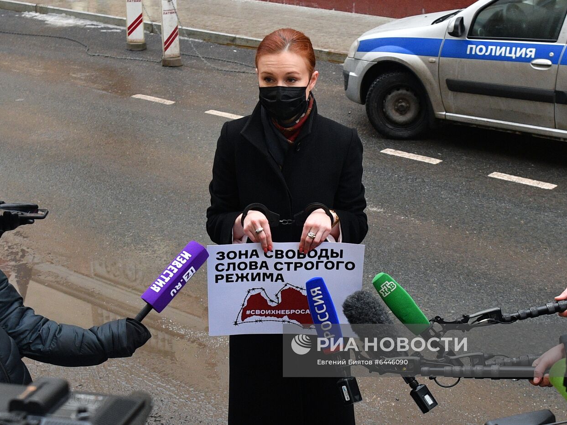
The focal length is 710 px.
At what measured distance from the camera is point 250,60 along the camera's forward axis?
11.8 metres

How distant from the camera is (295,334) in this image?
2596 millimetres

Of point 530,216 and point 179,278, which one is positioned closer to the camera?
point 179,278

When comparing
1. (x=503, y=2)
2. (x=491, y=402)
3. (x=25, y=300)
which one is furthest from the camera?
(x=503, y=2)

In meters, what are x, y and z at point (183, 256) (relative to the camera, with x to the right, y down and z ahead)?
(-0.33, 0.15, 2.36)

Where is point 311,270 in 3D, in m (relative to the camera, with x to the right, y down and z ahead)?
(0.10, 0.20, 2.49)

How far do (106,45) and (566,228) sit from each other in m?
9.51

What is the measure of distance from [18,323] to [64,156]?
5.47 meters

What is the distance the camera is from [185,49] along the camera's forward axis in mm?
12678

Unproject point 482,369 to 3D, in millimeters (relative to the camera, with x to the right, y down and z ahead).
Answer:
(519, 408, 1857)

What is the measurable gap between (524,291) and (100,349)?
11.2ft

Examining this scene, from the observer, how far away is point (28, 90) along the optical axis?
32.8 ft

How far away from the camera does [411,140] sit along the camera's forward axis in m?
8.10

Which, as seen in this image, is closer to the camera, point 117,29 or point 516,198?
point 516,198

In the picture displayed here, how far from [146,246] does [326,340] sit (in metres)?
3.72

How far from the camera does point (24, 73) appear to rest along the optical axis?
10.9m

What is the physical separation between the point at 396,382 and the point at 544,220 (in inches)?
105

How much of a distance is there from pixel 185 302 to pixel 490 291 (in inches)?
82.7

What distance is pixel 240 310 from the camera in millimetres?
2547

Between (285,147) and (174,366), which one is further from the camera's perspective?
(174,366)

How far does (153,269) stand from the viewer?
5331 mm

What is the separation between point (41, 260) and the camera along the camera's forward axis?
18.0ft

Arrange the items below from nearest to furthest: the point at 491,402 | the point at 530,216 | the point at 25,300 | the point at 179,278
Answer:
the point at 179,278
the point at 491,402
the point at 25,300
the point at 530,216
